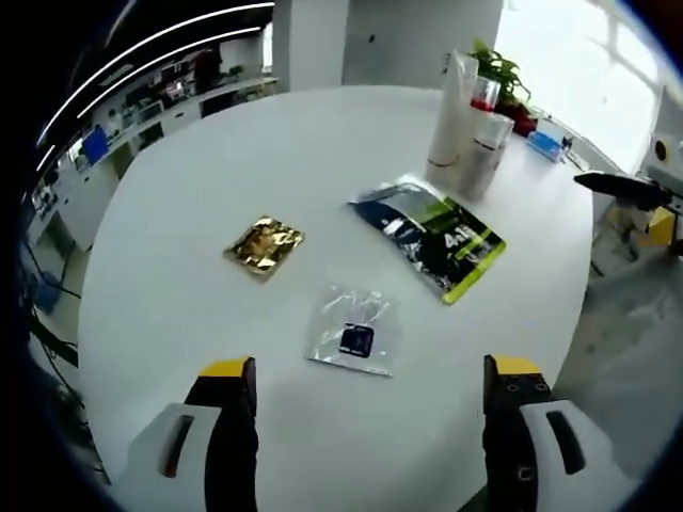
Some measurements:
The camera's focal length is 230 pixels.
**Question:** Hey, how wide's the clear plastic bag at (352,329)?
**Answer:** Approx. 64mm

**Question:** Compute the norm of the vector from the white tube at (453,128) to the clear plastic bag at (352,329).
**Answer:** Approx. 242mm

